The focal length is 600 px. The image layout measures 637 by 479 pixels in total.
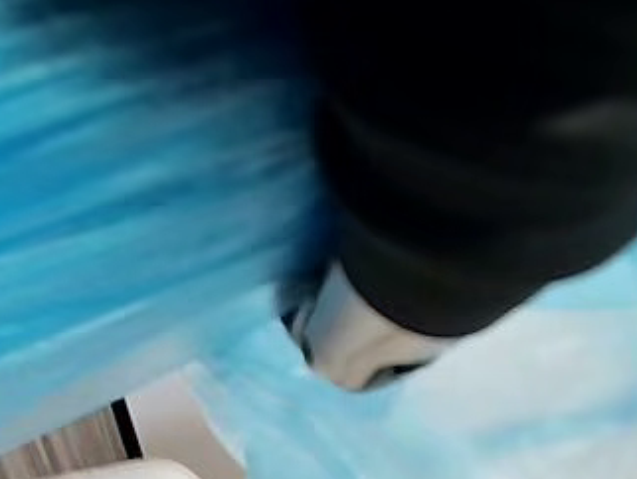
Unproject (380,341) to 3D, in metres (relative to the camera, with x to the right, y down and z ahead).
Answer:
(0.012, 0.019, 0.112)

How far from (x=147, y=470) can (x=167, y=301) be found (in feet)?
2.647

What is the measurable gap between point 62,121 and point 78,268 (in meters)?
0.023

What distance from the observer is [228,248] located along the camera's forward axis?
109 mm

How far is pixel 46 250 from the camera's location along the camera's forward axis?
0.093m

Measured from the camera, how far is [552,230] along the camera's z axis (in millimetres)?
83

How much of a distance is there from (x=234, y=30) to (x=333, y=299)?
4.7 centimetres

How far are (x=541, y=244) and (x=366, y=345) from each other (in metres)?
0.040

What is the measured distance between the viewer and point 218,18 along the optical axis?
3.65 inches

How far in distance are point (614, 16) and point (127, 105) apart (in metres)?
0.064

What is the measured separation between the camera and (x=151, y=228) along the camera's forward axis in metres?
0.101

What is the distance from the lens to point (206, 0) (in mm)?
91

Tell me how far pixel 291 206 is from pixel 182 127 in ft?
0.076

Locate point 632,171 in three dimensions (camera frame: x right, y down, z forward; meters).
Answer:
(0.036, -0.007, 0.075)

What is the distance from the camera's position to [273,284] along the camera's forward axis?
0.355 ft

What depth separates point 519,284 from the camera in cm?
9.2

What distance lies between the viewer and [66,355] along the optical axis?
101 mm

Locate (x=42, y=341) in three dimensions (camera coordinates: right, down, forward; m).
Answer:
(-0.047, 0.017, 0.097)
